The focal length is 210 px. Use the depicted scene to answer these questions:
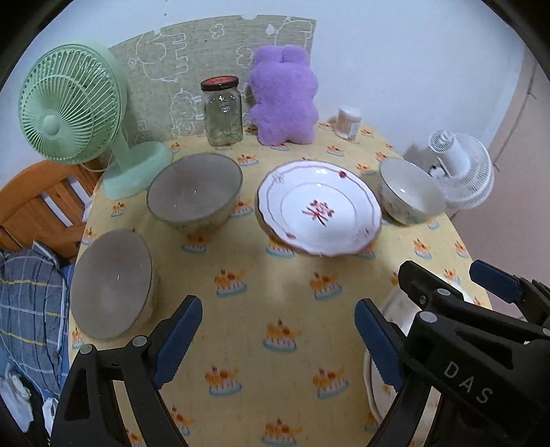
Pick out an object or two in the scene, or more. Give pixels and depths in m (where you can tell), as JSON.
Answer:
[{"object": "wooden chair", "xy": [38, 206]}, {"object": "purple plush", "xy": [284, 95], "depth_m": 0.327}, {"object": "glass jar", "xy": [222, 112]}, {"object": "green fan", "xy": [74, 110]}, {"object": "yellow tablecloth", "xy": [254, 275], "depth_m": 0.256}, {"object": "small toothpick holder", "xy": [348, 122], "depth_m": 0.411}]

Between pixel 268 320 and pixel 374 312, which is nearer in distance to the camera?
pixel 374 312

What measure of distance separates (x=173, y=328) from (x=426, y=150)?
95.0 cm

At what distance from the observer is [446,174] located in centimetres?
51.4

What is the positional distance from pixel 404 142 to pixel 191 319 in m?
0.813

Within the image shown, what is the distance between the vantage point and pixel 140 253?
191 mm

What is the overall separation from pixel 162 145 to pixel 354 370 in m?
0.520

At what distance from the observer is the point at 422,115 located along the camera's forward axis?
501mm

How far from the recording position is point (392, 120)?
1.698 feet

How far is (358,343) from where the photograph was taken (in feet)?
0.701

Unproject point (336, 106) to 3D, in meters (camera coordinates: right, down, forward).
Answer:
(0.155, -0.352, 0.460)

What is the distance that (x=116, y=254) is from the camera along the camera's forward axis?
0.199 metres

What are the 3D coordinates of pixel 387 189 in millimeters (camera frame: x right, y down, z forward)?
(156, -70, 262)

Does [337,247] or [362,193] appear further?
[362,193]

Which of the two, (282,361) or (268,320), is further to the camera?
(268,320)

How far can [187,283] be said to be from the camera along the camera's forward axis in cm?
24.5

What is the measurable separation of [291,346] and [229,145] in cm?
38.7

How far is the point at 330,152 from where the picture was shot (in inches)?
16.01
